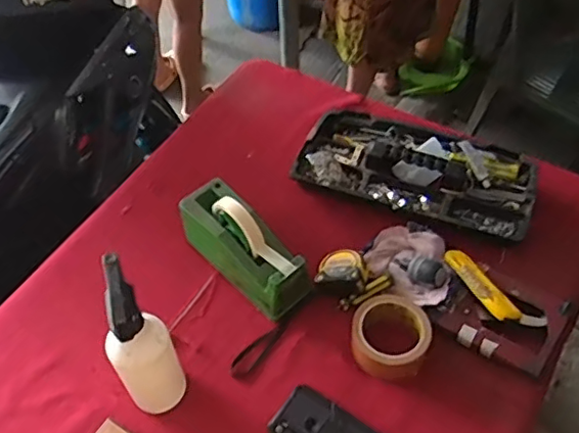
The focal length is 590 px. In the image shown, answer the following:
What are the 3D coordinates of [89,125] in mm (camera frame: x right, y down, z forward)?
(-409, -187, 1204)

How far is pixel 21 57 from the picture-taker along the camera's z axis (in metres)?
1.15

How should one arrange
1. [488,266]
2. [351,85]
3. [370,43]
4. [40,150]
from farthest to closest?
[351,85], [370,43], [40,150], [488,266]

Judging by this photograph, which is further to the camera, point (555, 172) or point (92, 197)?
point (92, 197)

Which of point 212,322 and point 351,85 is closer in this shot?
point 212,322

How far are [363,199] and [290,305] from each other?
0.708 ft

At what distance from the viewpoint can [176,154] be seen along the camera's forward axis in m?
1.03

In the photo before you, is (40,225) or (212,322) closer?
(212,322)

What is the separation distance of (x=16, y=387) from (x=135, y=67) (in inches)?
32.92

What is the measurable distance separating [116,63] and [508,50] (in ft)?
3.79

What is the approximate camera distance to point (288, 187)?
3.295 ft

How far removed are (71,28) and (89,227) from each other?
0.50 metres

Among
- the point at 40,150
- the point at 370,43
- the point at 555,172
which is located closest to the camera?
the point at 555,172

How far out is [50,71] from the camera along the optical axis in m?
1.17

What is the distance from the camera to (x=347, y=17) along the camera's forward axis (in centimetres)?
174.8

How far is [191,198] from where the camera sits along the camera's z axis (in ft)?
2.76

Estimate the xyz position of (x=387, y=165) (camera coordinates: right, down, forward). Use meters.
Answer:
(0.159, -0.082, 0.958)

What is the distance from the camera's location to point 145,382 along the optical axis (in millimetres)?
659

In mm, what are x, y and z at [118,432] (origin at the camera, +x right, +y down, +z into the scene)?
(-208, 262, 713)

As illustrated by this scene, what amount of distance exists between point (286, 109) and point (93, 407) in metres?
0.56

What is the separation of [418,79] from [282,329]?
158.9 cm

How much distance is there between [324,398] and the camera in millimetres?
746

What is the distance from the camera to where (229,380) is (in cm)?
77.7
